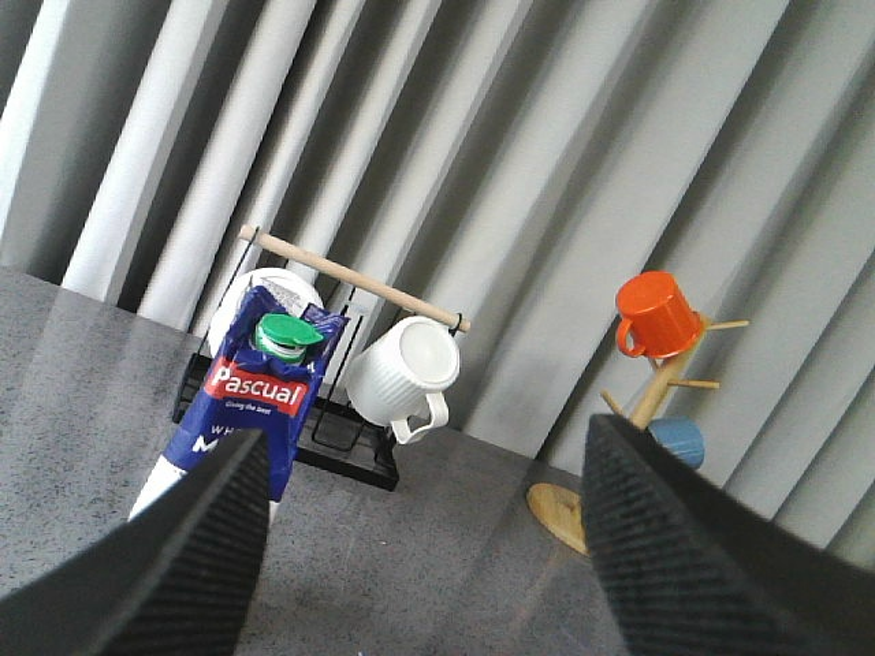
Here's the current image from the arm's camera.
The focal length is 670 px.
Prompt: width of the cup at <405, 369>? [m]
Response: Roughly 0.114 meters.

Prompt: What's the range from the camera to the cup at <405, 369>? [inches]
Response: Approximately 23.4 inches.

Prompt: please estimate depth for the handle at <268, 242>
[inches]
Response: 24.2 inches.

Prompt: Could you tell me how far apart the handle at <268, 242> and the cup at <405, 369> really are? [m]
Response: Somewhere around 0.171 meters.

